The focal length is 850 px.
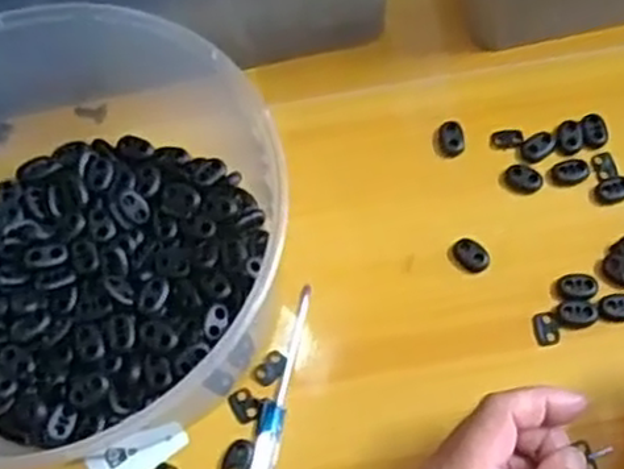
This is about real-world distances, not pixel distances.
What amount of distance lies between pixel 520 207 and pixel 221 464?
21.3 centimetres

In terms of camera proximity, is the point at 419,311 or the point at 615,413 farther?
the point at 419,311

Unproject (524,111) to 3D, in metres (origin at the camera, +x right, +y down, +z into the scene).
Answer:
(0.127, -0.073, 0.495)

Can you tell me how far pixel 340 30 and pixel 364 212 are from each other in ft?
0.394

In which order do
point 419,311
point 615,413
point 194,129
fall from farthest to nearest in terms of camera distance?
1. point 194,129
2. point 419,311
3. point 615,413

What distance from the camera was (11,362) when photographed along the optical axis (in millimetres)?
467

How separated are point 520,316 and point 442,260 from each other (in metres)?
0.055

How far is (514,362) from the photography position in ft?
1.441

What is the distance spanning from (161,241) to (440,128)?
171mm

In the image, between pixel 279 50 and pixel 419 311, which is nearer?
pixel 419 311

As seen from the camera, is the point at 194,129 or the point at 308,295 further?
the point at 194,129

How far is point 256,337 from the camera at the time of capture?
46.2cm

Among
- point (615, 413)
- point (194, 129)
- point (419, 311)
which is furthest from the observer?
point (194, 129)

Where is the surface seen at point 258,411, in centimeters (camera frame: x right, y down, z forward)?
(-2.6, 9.3, 44.8)

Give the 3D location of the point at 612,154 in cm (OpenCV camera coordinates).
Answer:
(17.4, -4.6, 47.2)

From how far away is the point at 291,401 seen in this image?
0.449 m

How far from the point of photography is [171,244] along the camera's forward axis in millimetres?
484

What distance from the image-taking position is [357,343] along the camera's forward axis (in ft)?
1.514

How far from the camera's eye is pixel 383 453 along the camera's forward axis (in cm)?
43.7

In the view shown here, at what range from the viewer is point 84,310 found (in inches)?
18.47

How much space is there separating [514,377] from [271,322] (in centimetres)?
13.4

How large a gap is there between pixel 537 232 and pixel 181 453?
224mm

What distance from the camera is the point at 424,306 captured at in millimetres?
464
